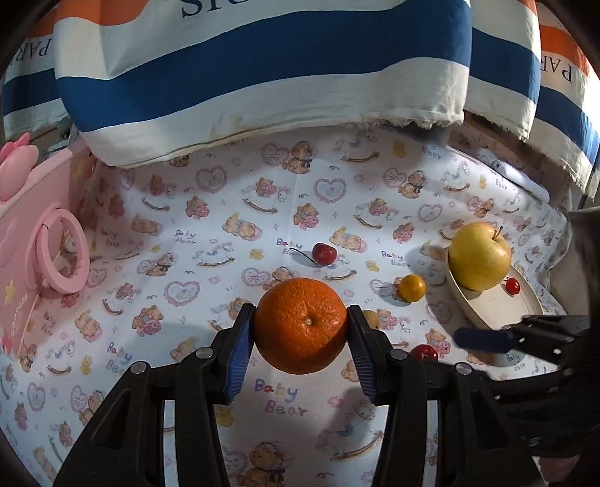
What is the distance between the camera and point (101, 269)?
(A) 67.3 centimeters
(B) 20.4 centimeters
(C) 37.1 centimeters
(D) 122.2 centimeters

B

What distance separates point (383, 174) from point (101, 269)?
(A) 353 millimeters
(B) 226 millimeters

A

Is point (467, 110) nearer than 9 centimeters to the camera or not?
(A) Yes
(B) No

B

